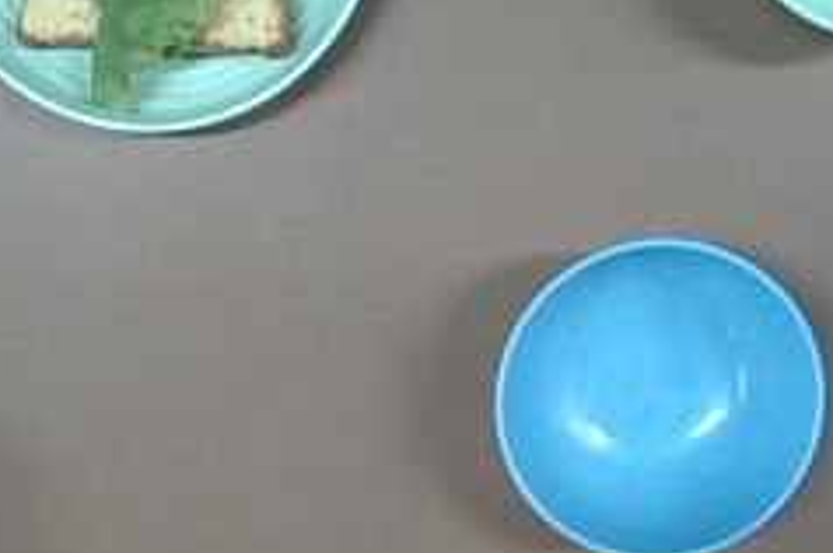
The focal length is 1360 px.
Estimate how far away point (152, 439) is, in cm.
63.1
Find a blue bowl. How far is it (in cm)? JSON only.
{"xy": [663, 365], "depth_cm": 59.6}
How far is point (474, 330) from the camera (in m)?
0.61
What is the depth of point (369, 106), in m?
0.59
